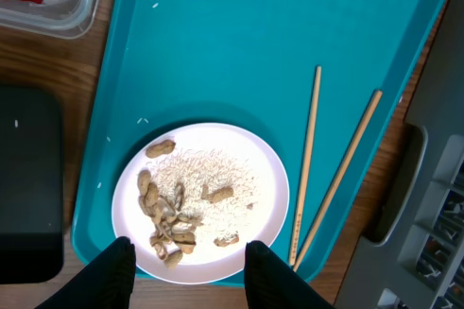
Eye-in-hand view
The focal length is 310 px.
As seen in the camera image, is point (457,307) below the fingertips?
Yes
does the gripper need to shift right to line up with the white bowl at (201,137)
Yes
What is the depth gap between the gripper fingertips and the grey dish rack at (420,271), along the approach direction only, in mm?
165 mm
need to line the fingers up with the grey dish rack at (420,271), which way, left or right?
Right
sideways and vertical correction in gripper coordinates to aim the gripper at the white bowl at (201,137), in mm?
Right: 12 mm / down: 58 mm
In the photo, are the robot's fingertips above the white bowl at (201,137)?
No
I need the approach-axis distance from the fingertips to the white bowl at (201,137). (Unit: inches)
8.3 in
